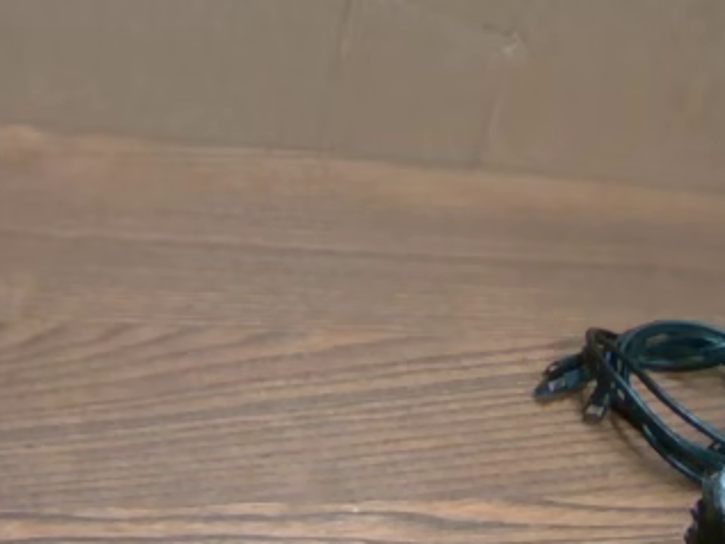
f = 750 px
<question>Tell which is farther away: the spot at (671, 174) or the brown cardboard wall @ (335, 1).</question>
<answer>The spot at (671, 174)</answer>
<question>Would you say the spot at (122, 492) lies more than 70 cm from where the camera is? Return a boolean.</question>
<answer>False</answer>
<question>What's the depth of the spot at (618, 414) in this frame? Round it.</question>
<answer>40 cm</answer>
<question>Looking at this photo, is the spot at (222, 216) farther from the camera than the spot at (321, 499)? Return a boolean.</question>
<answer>True</answer>
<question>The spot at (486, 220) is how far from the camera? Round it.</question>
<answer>59 cm</answer>
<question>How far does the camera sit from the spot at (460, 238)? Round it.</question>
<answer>55 cm</answer>
